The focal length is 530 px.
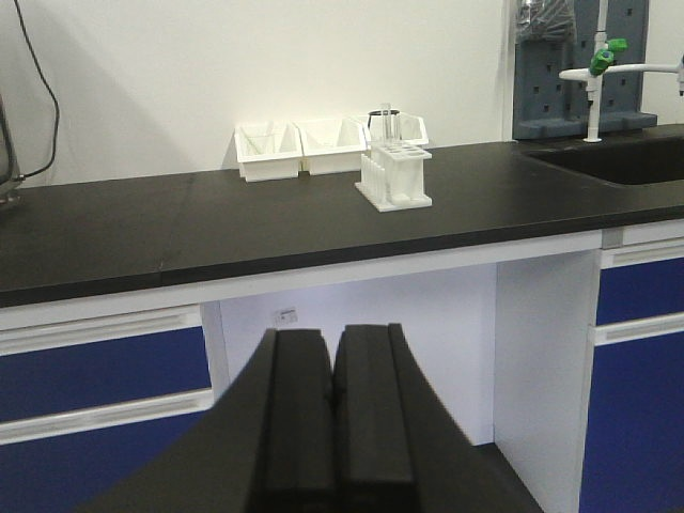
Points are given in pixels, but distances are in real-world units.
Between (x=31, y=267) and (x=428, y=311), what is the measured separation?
84.7cm

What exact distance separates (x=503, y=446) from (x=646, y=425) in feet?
1.41

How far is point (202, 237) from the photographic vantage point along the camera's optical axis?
884mm

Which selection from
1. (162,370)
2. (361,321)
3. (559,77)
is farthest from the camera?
(559,77)

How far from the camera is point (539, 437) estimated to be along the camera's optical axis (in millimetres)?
1177

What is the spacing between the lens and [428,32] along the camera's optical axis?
1449 mm

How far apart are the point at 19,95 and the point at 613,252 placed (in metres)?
1.37

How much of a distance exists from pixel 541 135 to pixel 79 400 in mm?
1289

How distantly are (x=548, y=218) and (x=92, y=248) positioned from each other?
74.3cm

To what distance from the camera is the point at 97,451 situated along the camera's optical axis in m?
0.83

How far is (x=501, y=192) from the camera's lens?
1009mm

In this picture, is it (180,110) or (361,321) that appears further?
(180,110)

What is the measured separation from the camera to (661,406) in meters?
1.00

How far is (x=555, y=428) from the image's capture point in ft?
3.62

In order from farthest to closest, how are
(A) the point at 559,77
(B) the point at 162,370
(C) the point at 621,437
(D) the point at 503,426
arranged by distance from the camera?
(A) the point at 559,77 > (D) the point at 503,426 > (C) the point at 621,437 > (B) the point at 162,370

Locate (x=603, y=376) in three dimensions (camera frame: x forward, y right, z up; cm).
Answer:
(96.1, 49.5, -25.8)

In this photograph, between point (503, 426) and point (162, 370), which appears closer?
point (162, 370)

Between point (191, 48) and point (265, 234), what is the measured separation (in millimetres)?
725

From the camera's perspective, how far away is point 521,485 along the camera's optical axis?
4.196ft

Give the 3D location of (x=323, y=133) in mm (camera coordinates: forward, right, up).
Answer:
(1472, -19, 284)

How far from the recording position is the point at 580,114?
1557mm

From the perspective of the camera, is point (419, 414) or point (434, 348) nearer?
point (419, 414)

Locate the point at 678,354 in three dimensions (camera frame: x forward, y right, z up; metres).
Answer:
(0.973, 0.639, -0.221)
